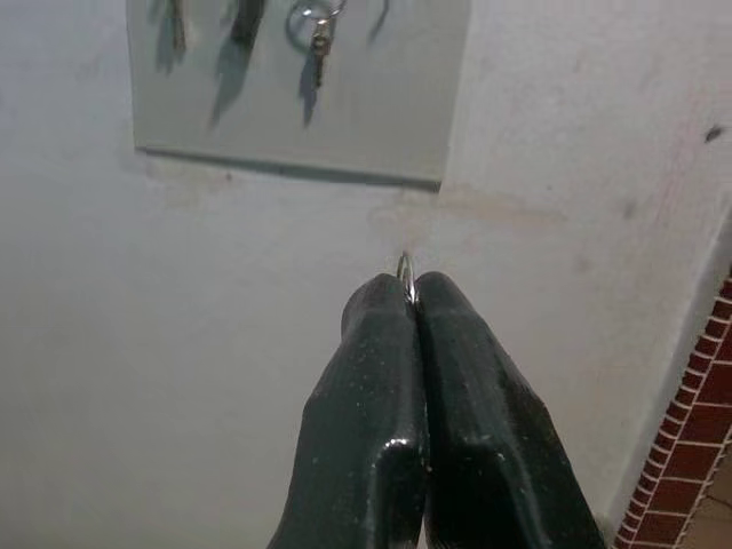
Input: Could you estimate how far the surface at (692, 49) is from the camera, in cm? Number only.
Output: 37.6
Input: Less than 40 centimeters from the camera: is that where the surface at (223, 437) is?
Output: no
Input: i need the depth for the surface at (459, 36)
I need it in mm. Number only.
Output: 380
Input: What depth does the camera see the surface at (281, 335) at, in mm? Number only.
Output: 508
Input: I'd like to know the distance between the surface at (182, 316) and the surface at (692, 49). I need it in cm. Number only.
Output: 53.8
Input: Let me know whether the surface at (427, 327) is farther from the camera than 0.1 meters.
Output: no
